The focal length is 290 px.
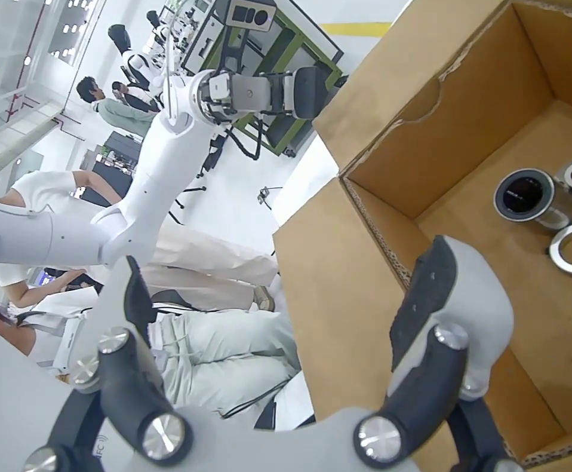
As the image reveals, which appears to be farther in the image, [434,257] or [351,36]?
[351,36]

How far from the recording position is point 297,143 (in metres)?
1.93

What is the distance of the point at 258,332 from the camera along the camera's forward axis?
0.92 metres

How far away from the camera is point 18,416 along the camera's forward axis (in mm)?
245

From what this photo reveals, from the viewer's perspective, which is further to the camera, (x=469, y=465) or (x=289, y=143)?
(x=289, y=143)

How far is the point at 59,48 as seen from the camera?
189.59 inches

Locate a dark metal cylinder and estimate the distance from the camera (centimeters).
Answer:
(523, 197), 26.6 centimeters

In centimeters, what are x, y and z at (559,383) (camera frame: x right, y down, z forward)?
(24.8, 13.4, 23.8)

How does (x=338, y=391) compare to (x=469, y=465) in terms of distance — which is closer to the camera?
(x=469, y=465)

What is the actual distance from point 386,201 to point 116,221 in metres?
0.45

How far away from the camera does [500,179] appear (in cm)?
34.2

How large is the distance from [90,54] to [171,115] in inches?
251.73

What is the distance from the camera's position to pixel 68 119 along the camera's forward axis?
16.248ft

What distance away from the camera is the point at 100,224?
495 millimetres

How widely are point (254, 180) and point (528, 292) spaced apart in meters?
2.26

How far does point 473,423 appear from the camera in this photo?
0.07 meters

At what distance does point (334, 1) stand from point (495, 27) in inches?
116.52

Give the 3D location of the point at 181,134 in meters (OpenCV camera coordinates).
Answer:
(-0.160, -0.152, 0.427)
